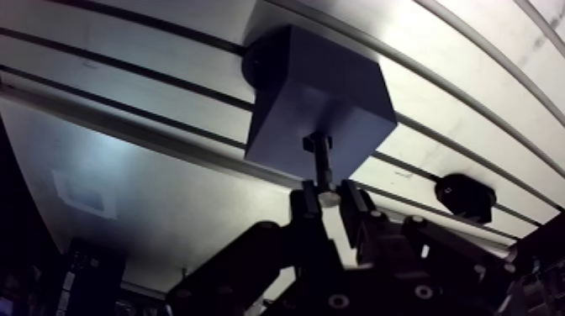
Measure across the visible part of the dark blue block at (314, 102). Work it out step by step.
Physical span ~ 9.9 cm
Edge pixels: (287, 174), (337, 44)
Apparent span = sqrt((337 - 287)**2 + (174 - 44)**2) = 139 px
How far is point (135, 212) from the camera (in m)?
0.410
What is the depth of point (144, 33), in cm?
22.4
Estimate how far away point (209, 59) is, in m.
0.241
